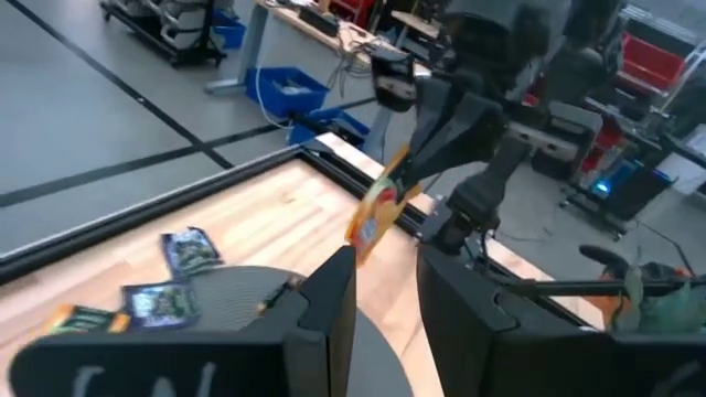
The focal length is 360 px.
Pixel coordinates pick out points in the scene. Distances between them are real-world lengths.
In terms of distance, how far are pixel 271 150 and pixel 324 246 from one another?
6.255ft

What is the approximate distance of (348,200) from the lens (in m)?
0.73

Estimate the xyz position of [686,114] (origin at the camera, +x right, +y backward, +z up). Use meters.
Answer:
(2.986, -3.194, 0.792)

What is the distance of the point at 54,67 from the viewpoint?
2.17m

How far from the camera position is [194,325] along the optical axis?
41.2 centimetres

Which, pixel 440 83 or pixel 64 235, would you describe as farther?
pixel 64 235

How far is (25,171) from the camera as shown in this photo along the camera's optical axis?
59.73 inches

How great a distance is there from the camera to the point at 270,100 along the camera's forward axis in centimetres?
267.8

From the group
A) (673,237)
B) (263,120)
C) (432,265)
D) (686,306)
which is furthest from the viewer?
(673,237)

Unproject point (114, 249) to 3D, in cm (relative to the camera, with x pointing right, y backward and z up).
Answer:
(-30.6, -44.8, -6.1)

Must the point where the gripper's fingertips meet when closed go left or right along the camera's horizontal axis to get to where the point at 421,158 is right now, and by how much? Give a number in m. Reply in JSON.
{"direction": "right", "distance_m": 0.036}

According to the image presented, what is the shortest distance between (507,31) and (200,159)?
2061mm

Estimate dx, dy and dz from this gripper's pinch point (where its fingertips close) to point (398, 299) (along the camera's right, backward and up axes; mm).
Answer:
(58, -462, -137)

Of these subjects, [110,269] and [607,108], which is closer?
[110,269]

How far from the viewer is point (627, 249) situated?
3.31 metres

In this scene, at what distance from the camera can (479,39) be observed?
0.25m

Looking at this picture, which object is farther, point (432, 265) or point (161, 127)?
point (161, 127)

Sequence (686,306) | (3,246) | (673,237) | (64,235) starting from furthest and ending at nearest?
1. (673,237)
2. (3,246)
3. (686,306)
4. (64,235)

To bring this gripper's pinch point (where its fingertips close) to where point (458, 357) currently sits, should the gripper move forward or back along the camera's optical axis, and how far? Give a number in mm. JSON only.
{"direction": "back", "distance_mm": 35}

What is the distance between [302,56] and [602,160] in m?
3.23

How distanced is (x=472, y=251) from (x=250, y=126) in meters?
2.17

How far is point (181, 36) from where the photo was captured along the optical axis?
8.728 ft

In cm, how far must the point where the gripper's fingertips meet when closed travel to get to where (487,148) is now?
19.2

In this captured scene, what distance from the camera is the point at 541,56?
0.26m

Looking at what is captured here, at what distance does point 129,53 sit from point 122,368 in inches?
130.14

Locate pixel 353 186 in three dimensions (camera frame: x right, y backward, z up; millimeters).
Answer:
(-5, -756, 32)

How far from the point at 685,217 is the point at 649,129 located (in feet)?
5.95
